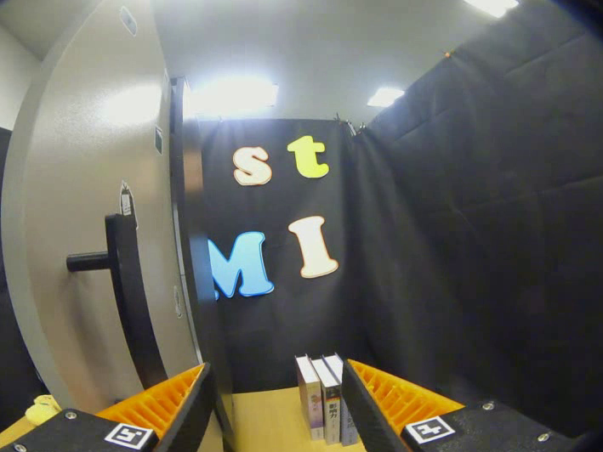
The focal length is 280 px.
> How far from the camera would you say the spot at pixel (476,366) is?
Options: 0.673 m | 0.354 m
0.673 m
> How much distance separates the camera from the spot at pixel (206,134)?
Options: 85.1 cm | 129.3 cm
129.3 cm
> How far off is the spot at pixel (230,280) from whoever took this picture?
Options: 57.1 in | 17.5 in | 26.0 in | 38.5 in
38.5 in
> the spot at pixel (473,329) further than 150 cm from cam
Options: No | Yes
No
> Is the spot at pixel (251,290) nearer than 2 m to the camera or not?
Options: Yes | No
Yes
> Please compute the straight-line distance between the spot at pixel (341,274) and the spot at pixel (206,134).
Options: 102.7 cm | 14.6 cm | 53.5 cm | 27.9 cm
102.7 cm
